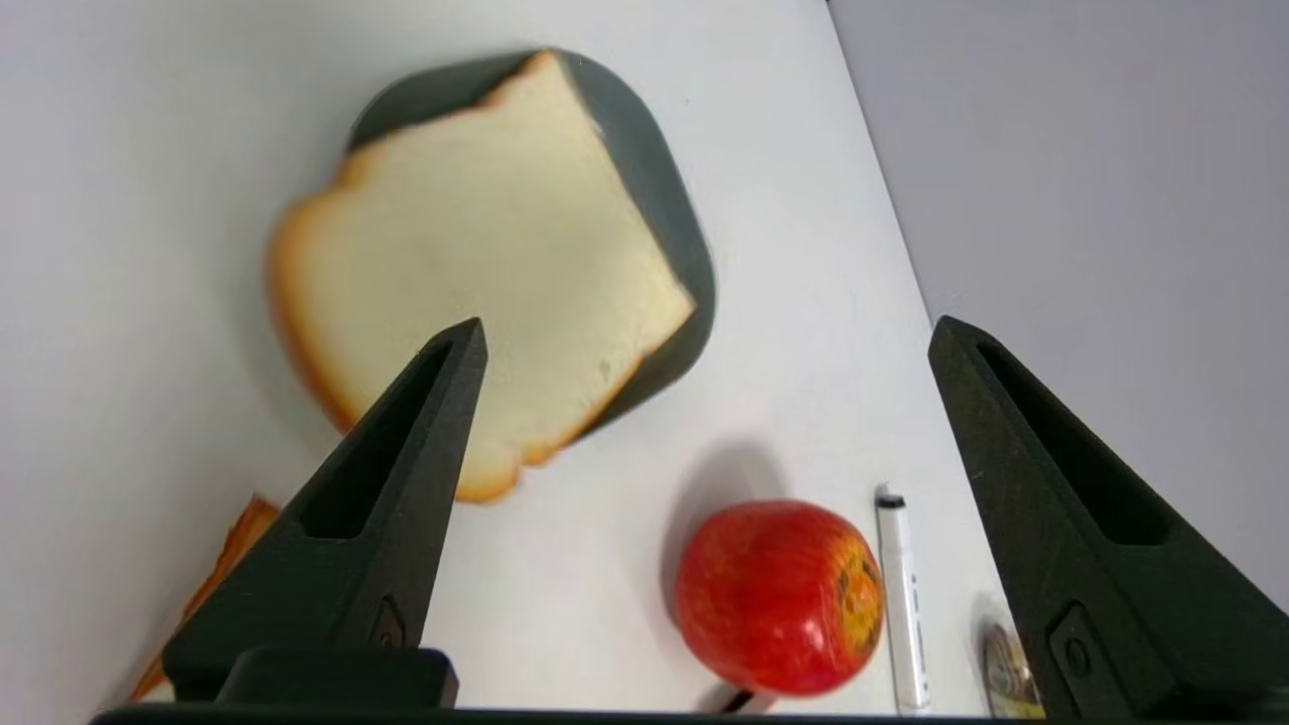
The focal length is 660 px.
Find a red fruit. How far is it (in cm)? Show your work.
Location: (774, 599)
Opposite edges: (674, 586), (884, 608)
Apparent span = sqrt((884 - 674)^2 + (608 - 586)^2) = 211 px
True span ≈ 8.4 cm
Depth = focal length * true span / apparent span = 660 * 8.4 / 211 = 26.3 cm
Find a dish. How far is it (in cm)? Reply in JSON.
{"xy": [660, 190], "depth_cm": 27.2}
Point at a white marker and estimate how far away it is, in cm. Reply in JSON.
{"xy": [902, 604], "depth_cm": 36.7}
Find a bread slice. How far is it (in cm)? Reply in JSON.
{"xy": [482, 273], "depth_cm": 19.8}
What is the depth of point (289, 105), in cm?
20.6
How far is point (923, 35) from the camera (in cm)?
36.0
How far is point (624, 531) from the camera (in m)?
0.271
